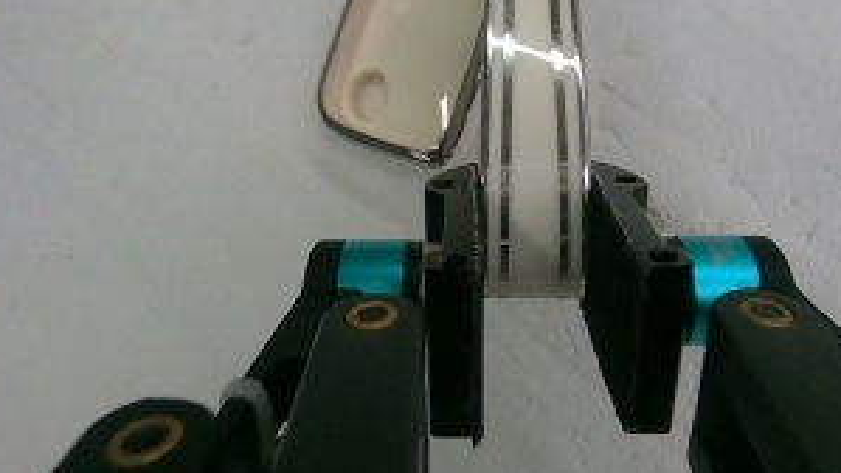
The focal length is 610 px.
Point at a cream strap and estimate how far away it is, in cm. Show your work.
Position in the image: (535, 88)
Edges: (485, 91), (583, 91)
Apparent size = 583 - 485 = 98 px
True size: about 1.5 cm
Depth = focal length * true size / apparent size = 610 * 1.5 / 98 = 9.3 cm
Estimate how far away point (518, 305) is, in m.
0.142
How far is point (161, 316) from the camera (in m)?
0.153
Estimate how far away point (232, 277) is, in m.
0.153
